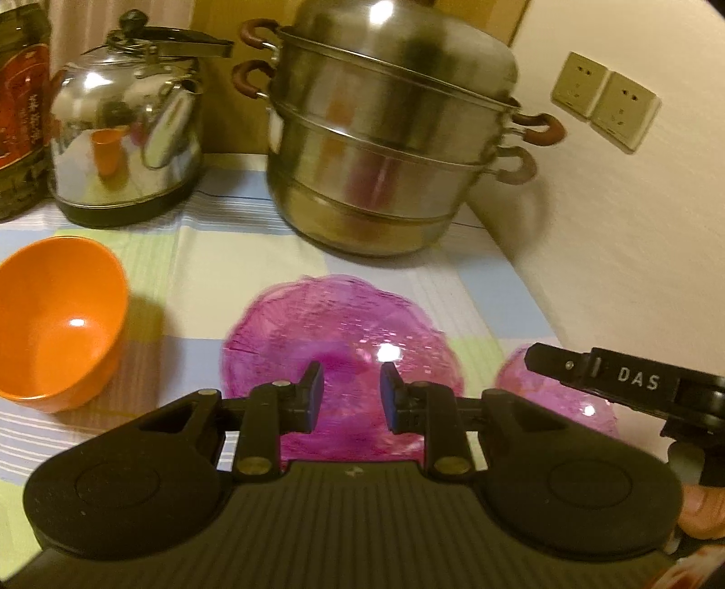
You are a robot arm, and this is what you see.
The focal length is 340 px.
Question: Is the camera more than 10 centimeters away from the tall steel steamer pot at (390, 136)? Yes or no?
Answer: Yes.

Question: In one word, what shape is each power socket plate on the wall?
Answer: Square

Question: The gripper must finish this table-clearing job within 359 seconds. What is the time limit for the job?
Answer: 359 seconds

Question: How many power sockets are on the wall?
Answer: Two

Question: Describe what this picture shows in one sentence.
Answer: A black gripper reaches toward a table holding an orange bowl, translucent pink dishes, a shiny kettle and a stacked steel steamer.

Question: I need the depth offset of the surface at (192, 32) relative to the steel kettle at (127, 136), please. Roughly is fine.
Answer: ~4 centimeters.

